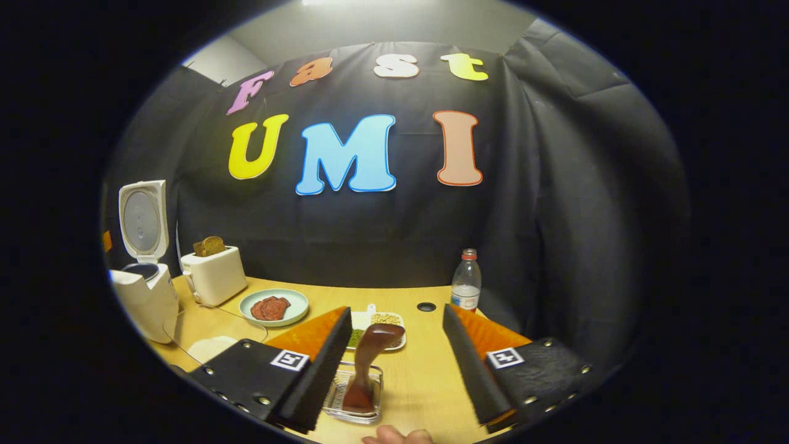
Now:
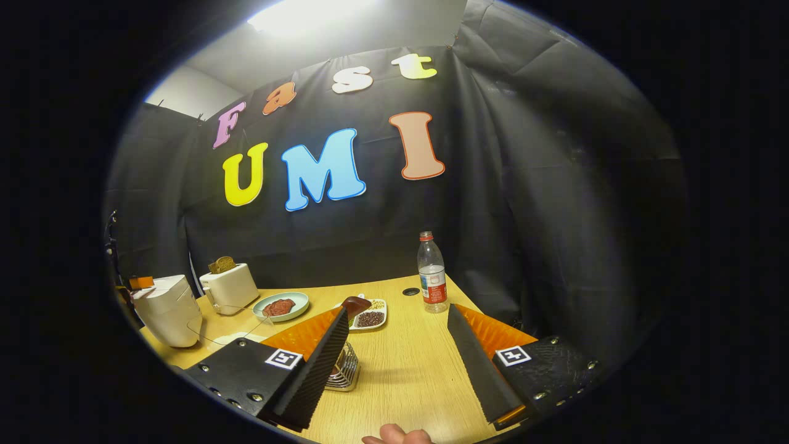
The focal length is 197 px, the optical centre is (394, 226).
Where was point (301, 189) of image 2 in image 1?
[318, 172]
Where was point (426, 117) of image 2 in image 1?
[473, 120]
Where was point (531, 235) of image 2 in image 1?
[556, 262]
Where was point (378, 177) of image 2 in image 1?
[410, 175]
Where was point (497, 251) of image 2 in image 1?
[515, 272]
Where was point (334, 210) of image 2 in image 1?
[353, 202]
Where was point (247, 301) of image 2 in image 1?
[233, 292]
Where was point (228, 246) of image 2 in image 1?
[221, 224]
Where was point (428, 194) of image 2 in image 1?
[461, 203]
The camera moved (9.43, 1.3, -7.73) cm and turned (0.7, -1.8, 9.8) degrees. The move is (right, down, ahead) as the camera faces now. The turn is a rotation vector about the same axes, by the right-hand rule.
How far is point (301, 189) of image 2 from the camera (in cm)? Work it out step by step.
Match in image 1: (318, 172)
Lens distortion: too large to triangulate
Depth ≈ 68.3 cm
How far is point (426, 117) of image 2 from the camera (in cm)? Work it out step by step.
Match in image 1: (473, 120)
Lens distortion: too large to triangulate
Depth ≈ 62.5 cm
